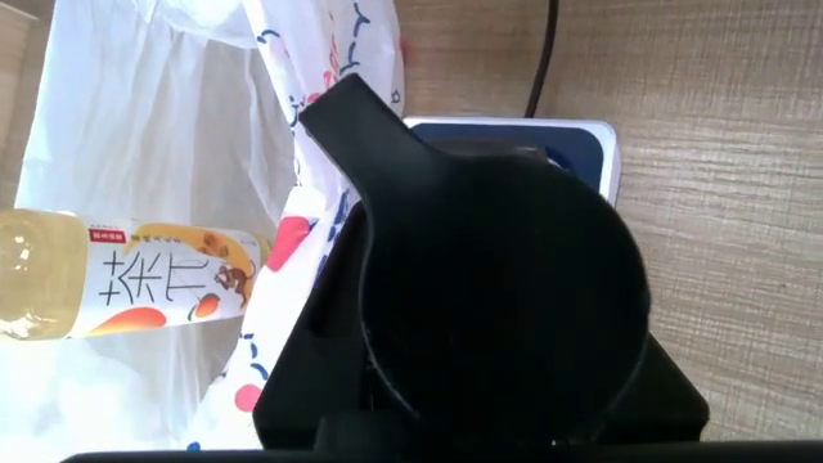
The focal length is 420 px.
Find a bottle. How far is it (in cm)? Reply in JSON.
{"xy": [100, 277], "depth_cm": 20.1}
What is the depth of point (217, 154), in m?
0.308
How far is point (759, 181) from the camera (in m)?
0.190
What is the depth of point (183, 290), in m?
0.237
